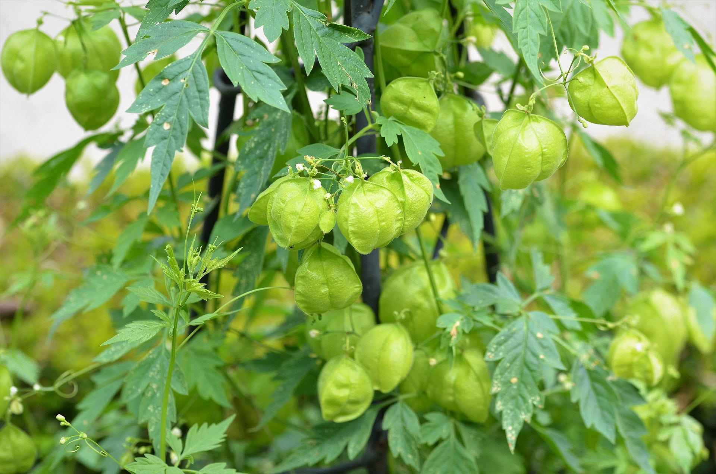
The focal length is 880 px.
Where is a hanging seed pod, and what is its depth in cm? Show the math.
Position in the image: (415, 298)
Edge pixels: (400, 322), (439, 260)
Apparent size = sqrt((439 - 400)^2 + (322 - 260)^2) = 73 px
Real size ≈ 3.4 cm
Depth = focal length * real size / apparent size = 880 * 3.4 / 73 = 41.0 cm
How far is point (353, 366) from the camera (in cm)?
37.3
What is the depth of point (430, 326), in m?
0.403
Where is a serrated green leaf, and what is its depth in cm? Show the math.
Position in the image: (172, 114)
Edge pixels: (148, 211), (200, 48)
Apparent size = sqrt((200 - 148)^2 + (211 - 48)^2) = 171 px
Real size ≈ 6.1 cm
Depth = focal length * real size / apparent size = 880 * 6.1 / 171 = 31.4 cm
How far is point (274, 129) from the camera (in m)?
0.366
